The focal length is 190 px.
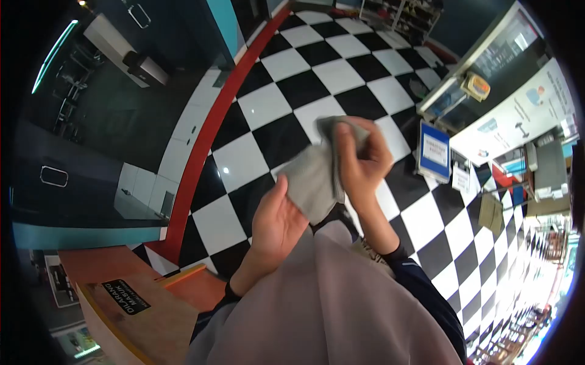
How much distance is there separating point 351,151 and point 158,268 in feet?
6.929

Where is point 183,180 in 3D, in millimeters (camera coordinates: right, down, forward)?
(-1020, -64, 1466)

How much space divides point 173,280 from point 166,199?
878 mm

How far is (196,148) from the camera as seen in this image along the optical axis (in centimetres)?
149.5

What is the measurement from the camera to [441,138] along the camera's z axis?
4.435ft

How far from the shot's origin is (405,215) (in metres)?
1.376

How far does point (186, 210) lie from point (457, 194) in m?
2.533

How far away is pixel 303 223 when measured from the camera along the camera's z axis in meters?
0.245

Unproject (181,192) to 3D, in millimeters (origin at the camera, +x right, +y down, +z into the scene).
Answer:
(-1031, 44, 1446)

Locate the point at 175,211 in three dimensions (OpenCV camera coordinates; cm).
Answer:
(-110.3, 22.1, 143.4)

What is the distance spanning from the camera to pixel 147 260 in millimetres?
1432

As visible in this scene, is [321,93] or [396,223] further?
[321,93]

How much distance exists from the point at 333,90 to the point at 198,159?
1368 millimetres

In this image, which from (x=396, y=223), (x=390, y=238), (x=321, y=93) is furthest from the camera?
(x=321, y=93)

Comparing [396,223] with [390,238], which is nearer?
[390,238]

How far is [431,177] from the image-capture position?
134.4 centimetres

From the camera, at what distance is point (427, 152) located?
4.303ft

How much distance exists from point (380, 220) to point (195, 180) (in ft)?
5.148

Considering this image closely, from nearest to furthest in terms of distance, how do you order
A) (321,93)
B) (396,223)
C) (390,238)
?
(390,238), (396,223), (321,93)

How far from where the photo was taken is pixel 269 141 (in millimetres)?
1512

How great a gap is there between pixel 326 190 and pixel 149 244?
6.693ft

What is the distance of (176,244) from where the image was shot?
1405 mm
